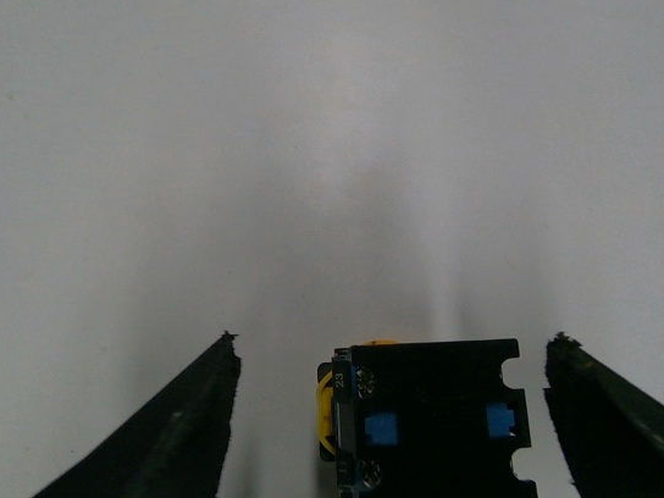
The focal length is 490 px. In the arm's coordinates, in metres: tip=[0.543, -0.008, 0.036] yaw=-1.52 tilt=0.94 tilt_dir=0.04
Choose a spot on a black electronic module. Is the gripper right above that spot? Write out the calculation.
Black electronic module: pixel (431, 424)
Going straight down, the gripper lands at: (384, 355)
Error right in the image ≈ 0.006 m
Error up in the image ≈ -0.014 m
Image right, in the arm's axes = (cos(yaw), sin(yaw)) = (cos(-1.52), sin(-1.52)) = (0.051, -0.999)
Image up, in the arm's axes = (-sin(yaw), cos(yaw)) = (0.999, 0.051)
Move = error right × image right + error up × image up = 0.006 × (0.051, -0.999) + (-0.014) × (0.999, 0.051) = (-0.014, -0.007) m
Target = tip + move = (0.543, -0.008) + (-0.014, -0.007) = (0.529, -0.015) m
Distance to move = √((-0.014)² + (-0.007)²) = 0.016 m
Lined up (within 0.02 m)? 0.016 < 0.02, so yes
